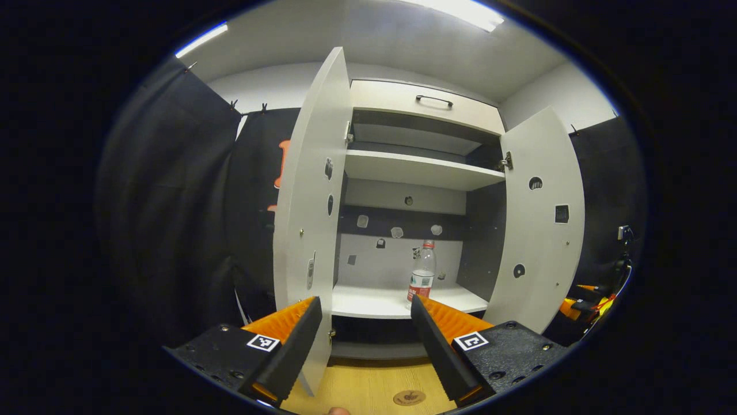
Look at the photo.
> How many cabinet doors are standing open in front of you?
Two cabinet doors are standing open.
> Which is nearest the camera out of the spot at pixel 409,304 and the cabinet at 420,173?
spot at pixel 409,304
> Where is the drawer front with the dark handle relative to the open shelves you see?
The drawer front is above the open shelves.
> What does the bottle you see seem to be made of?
Clear plastic
> Let me know the depth of the spot at pixel 277,316. Give it in mm. Just the number.
97
> Please compute the straight-line distance between the cabinet at 420,173 and the bottle at 422,271. Give it in mm. Just the number.
326
> Check whether the distance from the camera to the bottle at 422,271 is below 900 mm.
Yes.
